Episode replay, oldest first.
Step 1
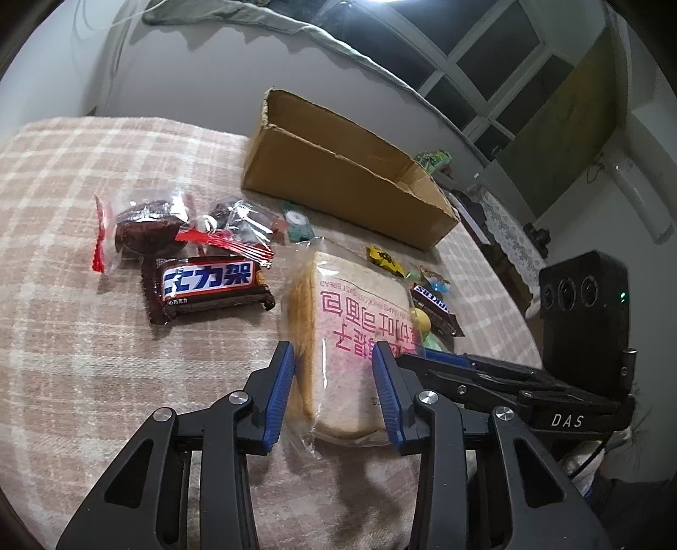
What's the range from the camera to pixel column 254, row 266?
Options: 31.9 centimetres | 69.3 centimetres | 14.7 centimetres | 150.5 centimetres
14.7 centimetres
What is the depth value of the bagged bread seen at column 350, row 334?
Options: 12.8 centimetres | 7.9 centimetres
12.8 centimetres
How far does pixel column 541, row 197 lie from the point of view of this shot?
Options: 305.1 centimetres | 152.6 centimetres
152.6 centimetres
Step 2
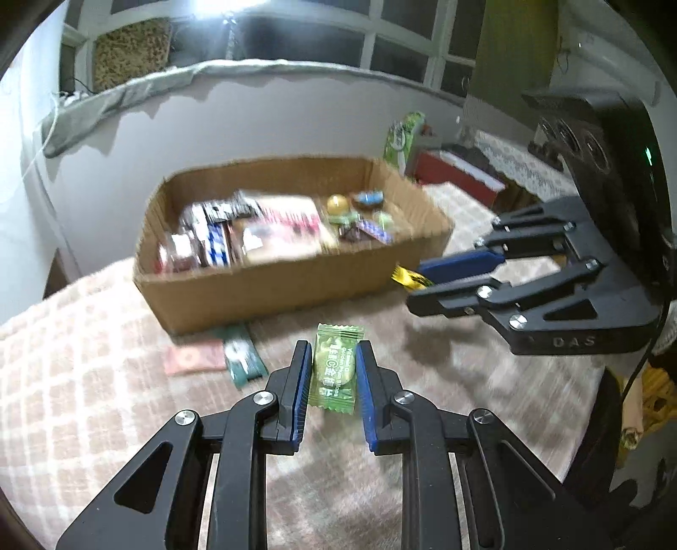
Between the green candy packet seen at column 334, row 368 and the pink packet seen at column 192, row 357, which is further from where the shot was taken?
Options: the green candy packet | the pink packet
the pink packet
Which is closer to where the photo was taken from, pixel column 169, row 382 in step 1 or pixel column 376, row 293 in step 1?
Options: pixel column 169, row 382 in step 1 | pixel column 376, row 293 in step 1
pixel column 169, row 382 in step 1
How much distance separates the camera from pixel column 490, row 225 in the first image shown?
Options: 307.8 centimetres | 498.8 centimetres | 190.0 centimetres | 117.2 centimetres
117.2 centimetres
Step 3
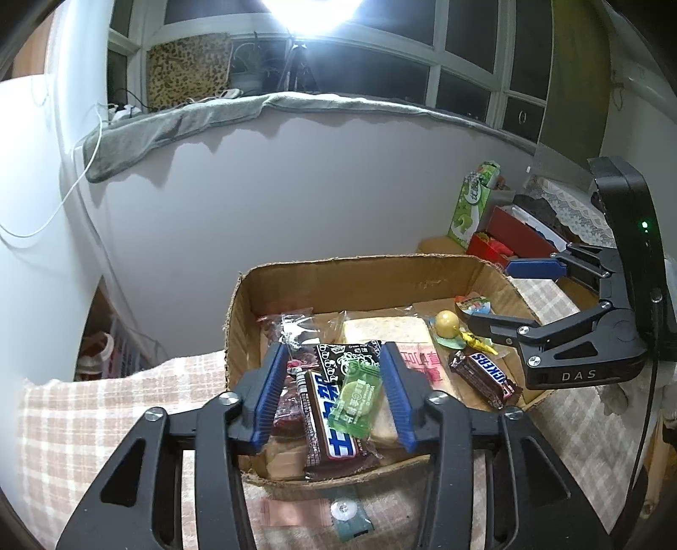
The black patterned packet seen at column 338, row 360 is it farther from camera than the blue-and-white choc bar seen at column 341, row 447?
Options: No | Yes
Yes
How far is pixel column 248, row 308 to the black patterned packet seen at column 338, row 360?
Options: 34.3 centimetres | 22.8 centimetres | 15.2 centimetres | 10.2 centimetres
10.2 centimetres
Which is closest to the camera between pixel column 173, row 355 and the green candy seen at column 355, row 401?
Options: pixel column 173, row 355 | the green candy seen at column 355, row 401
the green candy seen at column 355, row 401
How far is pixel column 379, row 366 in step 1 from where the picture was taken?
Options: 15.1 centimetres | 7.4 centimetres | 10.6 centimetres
10.6 centimetres
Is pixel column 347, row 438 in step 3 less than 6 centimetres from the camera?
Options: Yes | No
No
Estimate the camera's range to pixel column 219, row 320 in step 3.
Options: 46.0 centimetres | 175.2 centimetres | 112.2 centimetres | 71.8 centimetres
71.8 centimetres
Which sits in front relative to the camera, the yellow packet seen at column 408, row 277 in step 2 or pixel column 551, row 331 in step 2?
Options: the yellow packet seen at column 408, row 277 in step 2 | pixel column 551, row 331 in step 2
pixel column 551, row 331 in step 2
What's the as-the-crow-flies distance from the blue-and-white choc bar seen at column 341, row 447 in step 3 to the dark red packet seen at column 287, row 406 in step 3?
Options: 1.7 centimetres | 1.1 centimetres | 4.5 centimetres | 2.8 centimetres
4.5 centimetres
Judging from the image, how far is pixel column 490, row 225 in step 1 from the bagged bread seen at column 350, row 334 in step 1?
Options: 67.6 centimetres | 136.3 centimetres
136.3 centimetres
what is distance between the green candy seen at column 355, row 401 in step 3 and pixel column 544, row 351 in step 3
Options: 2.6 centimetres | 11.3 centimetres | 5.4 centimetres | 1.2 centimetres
11.3 centimetres
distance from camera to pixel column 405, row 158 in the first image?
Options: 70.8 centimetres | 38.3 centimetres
38.3 centimetres
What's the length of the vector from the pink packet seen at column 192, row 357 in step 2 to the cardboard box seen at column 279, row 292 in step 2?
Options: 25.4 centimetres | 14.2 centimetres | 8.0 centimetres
8.0 centimetres
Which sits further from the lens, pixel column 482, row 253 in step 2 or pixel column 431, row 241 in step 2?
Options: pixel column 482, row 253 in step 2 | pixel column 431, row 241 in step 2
pixel column 431, row 241 in step 2
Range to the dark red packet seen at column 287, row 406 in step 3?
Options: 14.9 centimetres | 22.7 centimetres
14.9 centimetres
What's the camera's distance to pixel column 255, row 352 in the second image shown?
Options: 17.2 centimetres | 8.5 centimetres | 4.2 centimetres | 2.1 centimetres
17.2 centimetres
